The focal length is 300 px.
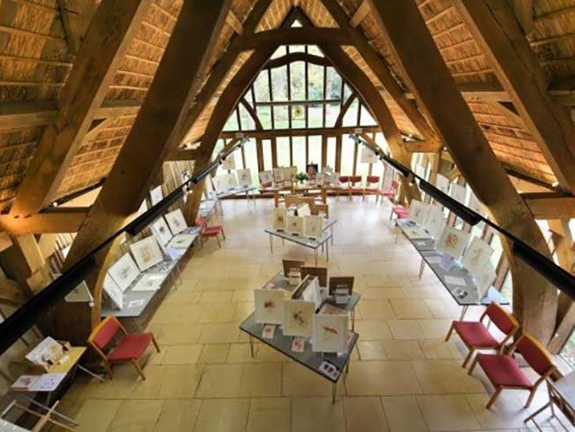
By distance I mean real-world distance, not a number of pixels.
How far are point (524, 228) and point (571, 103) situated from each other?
1375 mm

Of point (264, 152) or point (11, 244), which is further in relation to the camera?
point (264, 152)

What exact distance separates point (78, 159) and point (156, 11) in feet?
8.81

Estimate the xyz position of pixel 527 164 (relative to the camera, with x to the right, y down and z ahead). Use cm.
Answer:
(440, -93, 531)

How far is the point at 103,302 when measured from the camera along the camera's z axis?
4.71m

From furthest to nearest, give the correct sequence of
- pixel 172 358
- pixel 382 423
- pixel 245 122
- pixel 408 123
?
pixel 245 122
pixel 408 123
pixel 172 358
pixel 382 423

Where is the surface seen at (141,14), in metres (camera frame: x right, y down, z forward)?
(-1.22, -1.69, 2.50)

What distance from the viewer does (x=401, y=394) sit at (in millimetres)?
3784

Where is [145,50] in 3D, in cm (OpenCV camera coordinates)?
(-202, -237, 428)

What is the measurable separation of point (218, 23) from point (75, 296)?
334 centimetres

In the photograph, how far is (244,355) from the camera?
4.47 metres

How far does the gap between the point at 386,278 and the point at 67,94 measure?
5839 mm

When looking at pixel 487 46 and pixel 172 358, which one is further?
pixel 172 358

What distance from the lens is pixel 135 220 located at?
8.77ft

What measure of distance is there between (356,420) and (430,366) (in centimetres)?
140

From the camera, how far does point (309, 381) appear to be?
4002 millimetres

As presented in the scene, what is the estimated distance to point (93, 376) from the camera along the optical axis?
4.29m

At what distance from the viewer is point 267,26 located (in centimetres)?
799

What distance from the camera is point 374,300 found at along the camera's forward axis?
5481 millimetres

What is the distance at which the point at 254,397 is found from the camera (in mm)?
3840

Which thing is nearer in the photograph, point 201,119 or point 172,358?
point 172,358

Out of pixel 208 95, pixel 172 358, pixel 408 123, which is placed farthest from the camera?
pixel 408 123

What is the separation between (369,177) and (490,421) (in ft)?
26.2
